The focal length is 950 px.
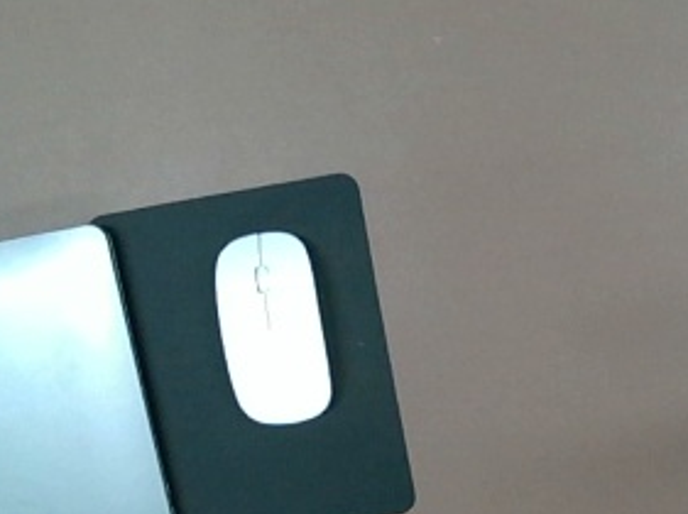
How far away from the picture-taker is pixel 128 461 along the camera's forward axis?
22.93 inches

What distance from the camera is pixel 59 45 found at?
0.594 m

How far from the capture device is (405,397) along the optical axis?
0.570m

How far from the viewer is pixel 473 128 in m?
0.564

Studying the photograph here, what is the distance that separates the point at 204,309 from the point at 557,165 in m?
0.226

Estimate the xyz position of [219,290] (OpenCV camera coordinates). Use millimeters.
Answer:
(-72, 21, 578)

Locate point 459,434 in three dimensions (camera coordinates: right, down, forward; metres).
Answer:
(0.070, 0.107, 0.566)

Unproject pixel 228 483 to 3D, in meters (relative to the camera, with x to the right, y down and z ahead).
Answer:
(-0.070, 0.139, 0.584)

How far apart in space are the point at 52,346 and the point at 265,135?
0.176 metres

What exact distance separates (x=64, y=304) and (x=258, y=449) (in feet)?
0.459

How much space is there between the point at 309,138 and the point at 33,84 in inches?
6.38

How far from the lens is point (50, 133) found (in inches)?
23.43

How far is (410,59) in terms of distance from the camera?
568 millimetres

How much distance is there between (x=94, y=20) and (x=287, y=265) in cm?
17.7

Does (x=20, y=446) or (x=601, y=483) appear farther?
(x=20, y=446)

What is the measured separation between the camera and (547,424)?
559mm

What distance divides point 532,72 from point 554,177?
0.062 meters

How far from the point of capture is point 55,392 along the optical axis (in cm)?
58.7

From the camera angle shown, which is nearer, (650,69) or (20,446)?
(650,69)

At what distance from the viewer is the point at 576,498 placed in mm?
557
